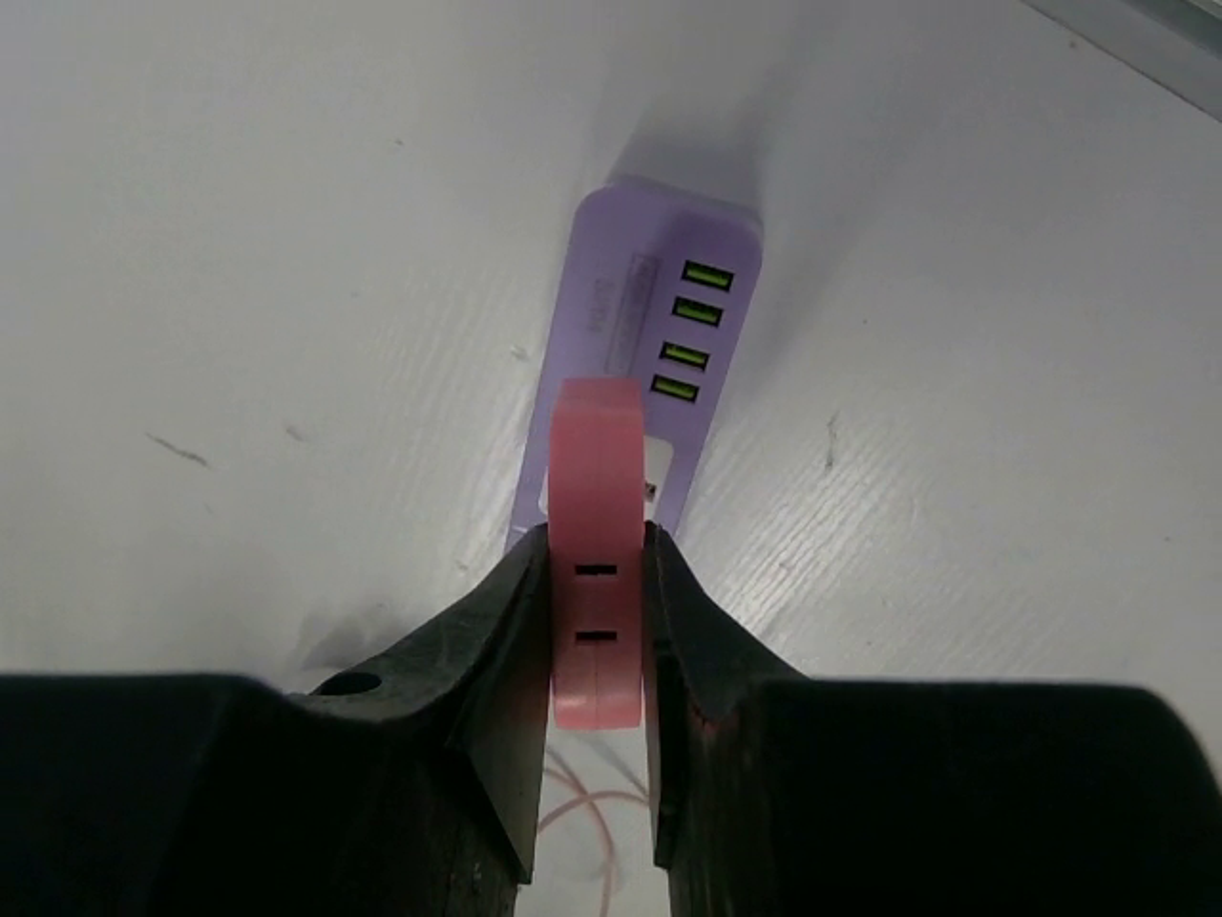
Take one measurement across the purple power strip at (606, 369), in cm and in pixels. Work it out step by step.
Real span ~ 4.8 cm
Edges: (544, 356), (719, 394)
Span in pixels = sqrt((719 - 544)**2 + (394 - 356)**2) = 179 px
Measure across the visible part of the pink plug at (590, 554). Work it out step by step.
Real span ~ 1.5 cm
Edges: (550, 554), (640, 554)
Span in pixels = 640 - 550 = 90 px
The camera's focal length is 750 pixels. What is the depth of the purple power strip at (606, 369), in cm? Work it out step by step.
Depth = focal length * real span / span in pixels = 750 * 4.8 / 179 = 20.1 cm
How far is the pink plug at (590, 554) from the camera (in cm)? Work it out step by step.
Depth = focal length * real span / span in pixels = 750 * 1.5 / 90 = 12.5 cm
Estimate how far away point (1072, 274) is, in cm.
20.5
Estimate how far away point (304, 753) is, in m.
0.032
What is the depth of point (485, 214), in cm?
22.1
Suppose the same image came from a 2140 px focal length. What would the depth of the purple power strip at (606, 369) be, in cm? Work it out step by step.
Depth = focal length * real span / span in pixels = 2140 * 4.8 / 179 = 57.4 cm
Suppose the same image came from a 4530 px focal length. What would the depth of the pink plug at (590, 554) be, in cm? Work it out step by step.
Depth = focal length * real span / span in pixels = 4530 * 1.5 / 90 = 75.5 cm
